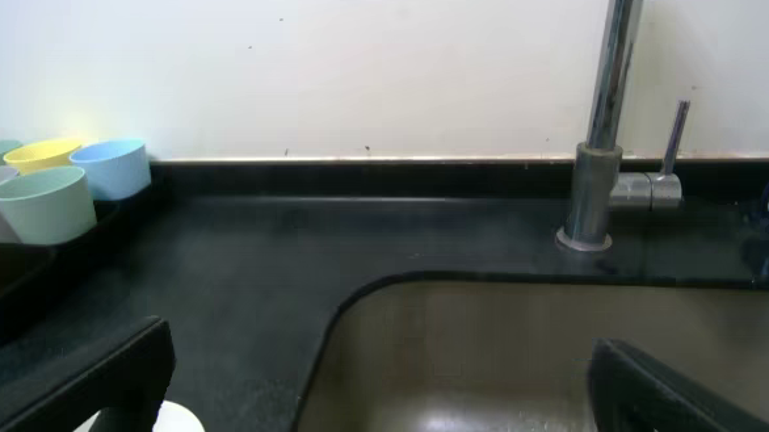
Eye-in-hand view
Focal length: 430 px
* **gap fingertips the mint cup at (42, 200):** 420 mm
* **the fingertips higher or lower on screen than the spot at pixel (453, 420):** higher
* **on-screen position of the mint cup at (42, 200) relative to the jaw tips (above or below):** above
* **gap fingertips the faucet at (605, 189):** 335 mm
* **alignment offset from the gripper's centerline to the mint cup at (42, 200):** left by 309 mm and down by 106 mm
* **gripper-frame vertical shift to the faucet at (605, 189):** down by 90 mm
